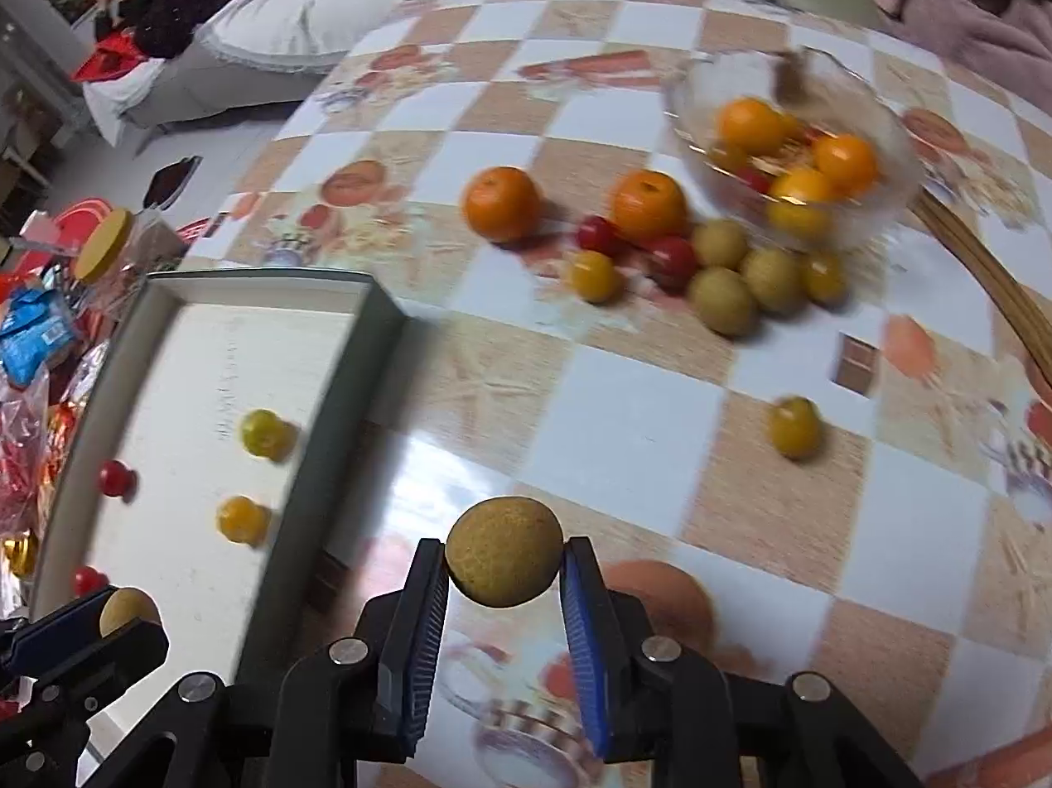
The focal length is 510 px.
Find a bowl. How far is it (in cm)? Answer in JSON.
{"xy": [810, 84], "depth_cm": 19.3}
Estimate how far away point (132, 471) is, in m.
0.263
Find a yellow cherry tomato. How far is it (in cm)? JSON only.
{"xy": [594, 274], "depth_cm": 20.5}
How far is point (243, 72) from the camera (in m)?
1.075
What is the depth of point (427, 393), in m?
0.225
